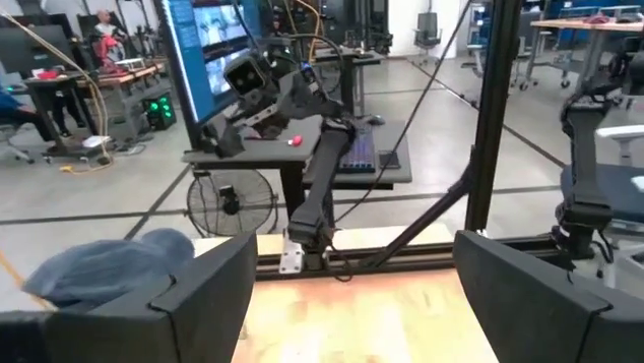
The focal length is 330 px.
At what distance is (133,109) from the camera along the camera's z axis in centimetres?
450.4

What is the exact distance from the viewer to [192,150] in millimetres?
1187

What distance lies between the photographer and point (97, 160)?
391.0cm

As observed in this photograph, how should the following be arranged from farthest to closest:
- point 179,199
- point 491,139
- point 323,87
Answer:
1. point 179,199
2. point 491,139
3. point 323,87

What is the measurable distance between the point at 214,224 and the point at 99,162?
104.27 inches

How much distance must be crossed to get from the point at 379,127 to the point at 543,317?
57.64 inches

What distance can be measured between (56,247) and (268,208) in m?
1.695

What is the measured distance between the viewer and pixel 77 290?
0.383 meters

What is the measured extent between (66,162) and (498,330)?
197.52 inches

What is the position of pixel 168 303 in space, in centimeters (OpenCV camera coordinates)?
(-2.9, 2.3, 6.1)

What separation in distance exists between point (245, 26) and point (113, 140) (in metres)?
3.656

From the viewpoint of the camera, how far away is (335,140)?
80.1 cm

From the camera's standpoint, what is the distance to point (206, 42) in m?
1.091

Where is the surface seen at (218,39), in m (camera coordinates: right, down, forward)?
(-0.367, -0.506, 1.170)

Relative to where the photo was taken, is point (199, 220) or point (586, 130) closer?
point (586, 130)

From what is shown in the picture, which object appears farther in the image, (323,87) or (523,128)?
(523,128)

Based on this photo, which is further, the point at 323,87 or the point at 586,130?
the point at 586,130

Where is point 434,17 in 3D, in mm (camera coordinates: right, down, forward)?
(1861, -2711, 5429)

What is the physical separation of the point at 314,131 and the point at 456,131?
10.442 feet

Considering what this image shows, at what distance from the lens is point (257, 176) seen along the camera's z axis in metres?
2.211

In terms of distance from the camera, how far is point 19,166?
13.247ft

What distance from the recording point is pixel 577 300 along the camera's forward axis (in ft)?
0.199

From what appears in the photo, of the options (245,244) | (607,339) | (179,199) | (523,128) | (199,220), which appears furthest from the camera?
(523,128)
